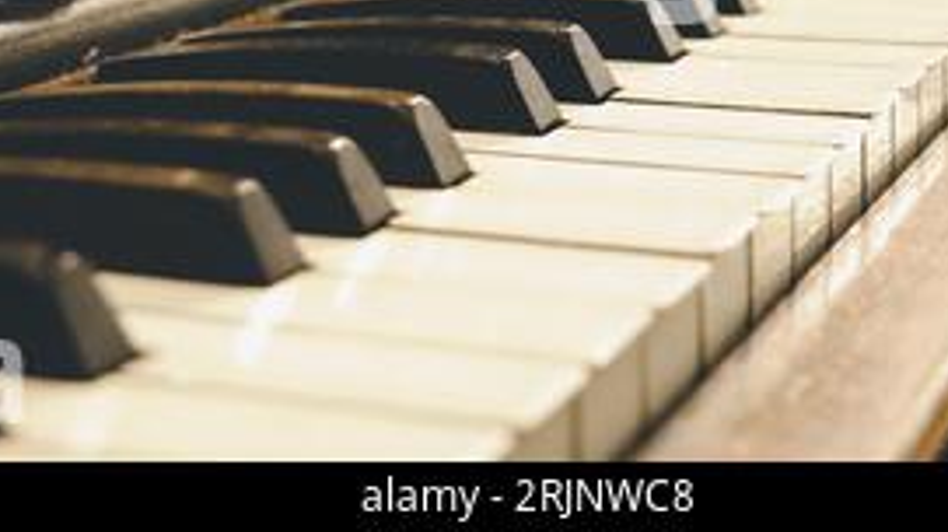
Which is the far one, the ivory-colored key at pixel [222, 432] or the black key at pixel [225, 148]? My answer is the black key.
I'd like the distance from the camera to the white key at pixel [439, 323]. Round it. About 29cm.
